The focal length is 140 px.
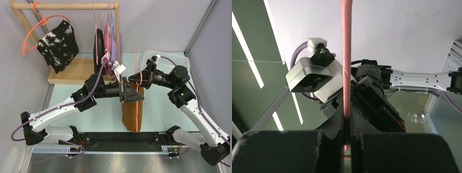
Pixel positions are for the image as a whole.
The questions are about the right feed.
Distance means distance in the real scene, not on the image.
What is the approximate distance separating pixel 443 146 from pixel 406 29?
76.8 centimetres

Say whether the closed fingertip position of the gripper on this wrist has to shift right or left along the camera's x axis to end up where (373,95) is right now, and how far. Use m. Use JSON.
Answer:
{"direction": "right", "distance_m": 0.035}

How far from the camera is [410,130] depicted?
1052mm

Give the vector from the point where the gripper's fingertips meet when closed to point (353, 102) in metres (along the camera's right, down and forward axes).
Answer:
(0.007, 0.001, 0.016)

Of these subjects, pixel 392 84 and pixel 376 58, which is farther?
pixel 376 58

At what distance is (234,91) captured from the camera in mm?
1010

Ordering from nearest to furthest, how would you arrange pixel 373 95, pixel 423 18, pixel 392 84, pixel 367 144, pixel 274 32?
pixel 367 144 < pixel 373 95 < pixel 392 84 < pixel 423 18 < pixel 274 32

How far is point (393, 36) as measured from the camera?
2.353ft

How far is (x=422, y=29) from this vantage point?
2.221 feet

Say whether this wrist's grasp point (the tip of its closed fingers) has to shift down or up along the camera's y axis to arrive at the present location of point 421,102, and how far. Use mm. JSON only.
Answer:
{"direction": "down", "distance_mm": 82}

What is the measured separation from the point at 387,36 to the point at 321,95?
2.046 feet

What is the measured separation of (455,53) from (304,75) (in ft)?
2.561

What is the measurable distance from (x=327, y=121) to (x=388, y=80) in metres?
0.491

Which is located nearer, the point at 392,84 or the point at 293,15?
the point at 392,84

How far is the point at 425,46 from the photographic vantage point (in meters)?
0.723

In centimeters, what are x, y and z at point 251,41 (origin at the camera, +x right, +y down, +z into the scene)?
(-57.7, -27.3, 82.6)

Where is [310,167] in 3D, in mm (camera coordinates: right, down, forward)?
(-8, 17, 29)

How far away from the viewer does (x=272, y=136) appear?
3.3 centimetres

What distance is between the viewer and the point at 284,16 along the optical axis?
0.709m

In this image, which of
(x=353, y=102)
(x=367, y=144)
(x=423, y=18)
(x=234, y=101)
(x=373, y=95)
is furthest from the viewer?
(x=234, y=101)

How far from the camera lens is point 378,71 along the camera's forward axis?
281 mm

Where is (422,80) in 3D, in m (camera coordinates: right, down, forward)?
(0.264, -0.026, 0.500)

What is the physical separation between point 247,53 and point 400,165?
1.096m

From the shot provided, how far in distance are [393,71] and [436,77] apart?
0.146 meters

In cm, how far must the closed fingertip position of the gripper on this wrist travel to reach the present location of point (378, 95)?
5.7

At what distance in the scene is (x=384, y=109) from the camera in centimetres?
18.3

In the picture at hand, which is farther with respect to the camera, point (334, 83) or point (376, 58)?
point (376, 58)
